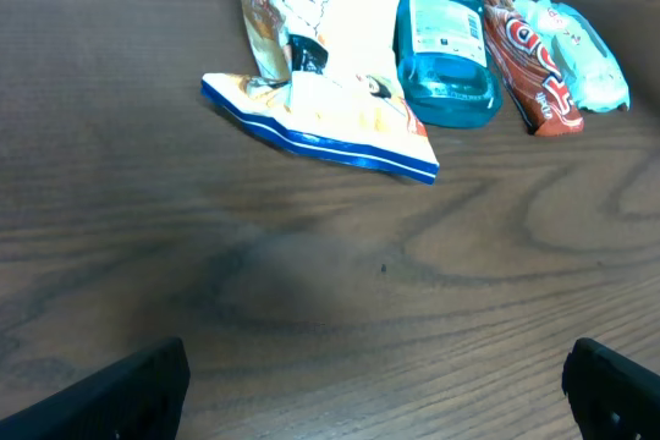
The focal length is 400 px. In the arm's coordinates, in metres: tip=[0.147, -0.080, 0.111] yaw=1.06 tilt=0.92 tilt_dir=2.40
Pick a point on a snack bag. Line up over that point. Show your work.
Snack bag: at (320, 104)
Where the gripper would land: (302, 383)
Error right in the image: about -0.009 m (measured in the arm's xy plane; from this camera angle, the point appears right of the landing spot)
Error up in the image: about 0.127 m
Image right, in the arm's axes = (cos(yaw), sin(yaw)) = (cos(1.06), sin(1.06)) = (0.489, 0.872)
Image up, in the arm's axes = (-sin(yaw), cos(yaw)) = (-0.872, 0.489)
Move = error right * image right + error up * image up = -0.009 * (0.489, 0.872) + 0.127 * (-0.872, 0.489) = (-0.115, 0.054) m
Goal = tip + move = (0.147, -0.080) + (-0.115, 0.054) = (0.032, -0.026) m
Distance to move = sqrt((-0.115)^2 + 0.054^2) = 0.127 m
Lined up before moving (within 0.02 m)? 0.127 >= 0.02, so no
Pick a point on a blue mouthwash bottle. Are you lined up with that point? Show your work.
Blue mouthwash bottle: at (446, 77)
Where the gripper would land: (302, 383)
Error right in the image: about 0.079 m
Error up in the image: about 0.195 m
Image right, in the arm's axes = (cos(yaw), sin(yaw)) = (cos(1.06), sin(1.06)) = (0.489, 0.872)
Image up, in the arm's axes = (-sin(yaw), cos(yaw)) = (-0.872, 0.489)
Move = error right * image right + error up * image up = 0.079 * (0.489, 0.872) + 0.195 * (-0.872, 0.489) = (-0.131, 0.164) m
Goal = tip + move = (0.147, -0.080) + (-0.131, 0.164) = (0.016, 0.084) m
Distance to move = sqrt((-0.131)^2 + 0.164^2) = 0.210 m
Lined up (within 0.02 m)? 0.210 >= 0.02, so no
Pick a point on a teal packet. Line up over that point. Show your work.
Teal packet: at (584, 60)
Where the gripper would land: (302, 383)
Error right in the image: about 0.218 m
Error up in the image: about 0.261 m
Image right, in the arm's axes = (cos(yaw), sin(yaw)) = (cos(1.06), sin(1.06)) = (0.489, 0.872)
Image up, in the arm's axes = (-sin(yaw), cos(yaw)) = (-0.872, 0.489)
Move = error right * image right + error up * image up = 0.218 * (0.489, 0.872) + 0.261 * (-0.872, 0.489) = (-0.121, 0.318) m
Goal = tip + move = (0.147, -0.080) + (-0.121, 0.318) = (0.026, 0.238) m
Distance to move = sqrt((-0.121)^2 + 0.318^2) = 0.340 m
Lined up before moving (within 0.02 m)? 0.340 >= 0.02, so no
